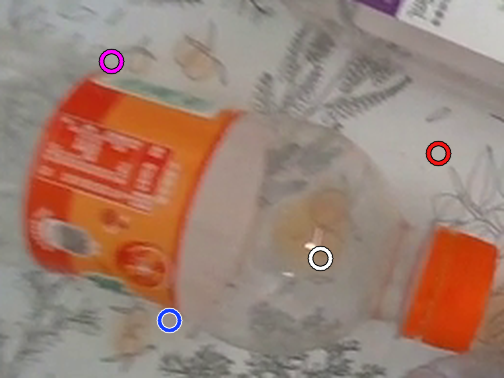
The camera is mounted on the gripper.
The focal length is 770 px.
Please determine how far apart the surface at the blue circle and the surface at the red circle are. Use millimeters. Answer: 99 mm
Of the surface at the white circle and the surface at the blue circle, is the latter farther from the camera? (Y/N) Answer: Y
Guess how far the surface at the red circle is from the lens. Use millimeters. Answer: 226 mm
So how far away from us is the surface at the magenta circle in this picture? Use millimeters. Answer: 255 mm
